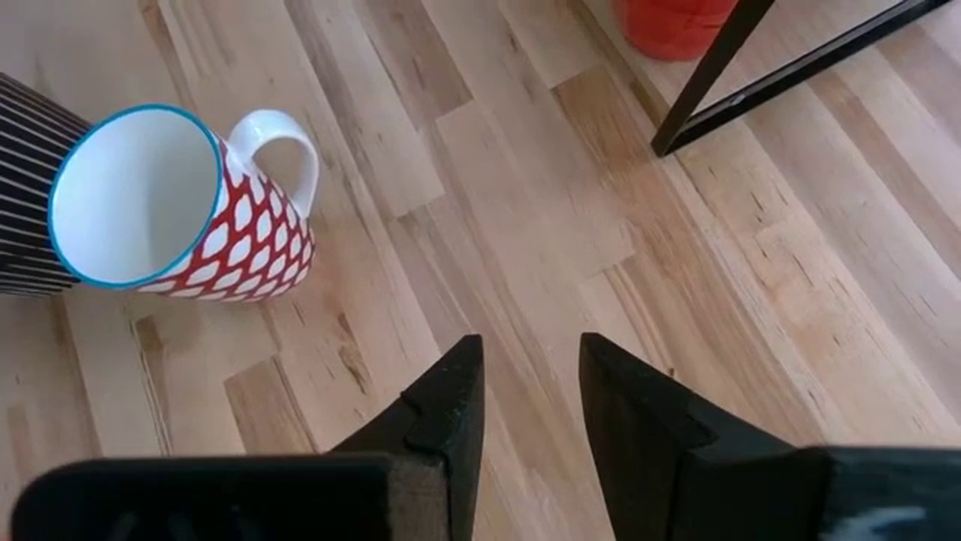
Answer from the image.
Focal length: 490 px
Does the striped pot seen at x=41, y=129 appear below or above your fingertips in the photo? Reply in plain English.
In the photo, the striped pot seen at x=41, y=129 is above the fingertips.
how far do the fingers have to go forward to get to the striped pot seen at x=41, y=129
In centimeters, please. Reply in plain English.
Along the tool axis, the striped pot seen at x=41, y=129 sits beyond the tool tip by 19.1 cm.
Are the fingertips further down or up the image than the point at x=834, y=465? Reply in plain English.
The fingertips are further up in the image.
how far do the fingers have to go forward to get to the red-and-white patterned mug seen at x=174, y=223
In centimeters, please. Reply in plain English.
Along the tool axis, the red-and-white patterned mug seen at x=174, y=223 sits beyond the tool tip by 14.6 cm.
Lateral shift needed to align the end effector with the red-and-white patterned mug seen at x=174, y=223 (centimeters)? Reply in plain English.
The sideways correction needed to align the end effector with the red-and-white patterned mug seen at x=174, y=223 is 17.4 cm to the left.
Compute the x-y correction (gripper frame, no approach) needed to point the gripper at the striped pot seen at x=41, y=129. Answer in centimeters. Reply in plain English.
In the tool frame, pointing the fingers straight at the striped pot seen at x=41, y=129 calls for a shift of 26.9 cm to the left and 3.5 cm up.
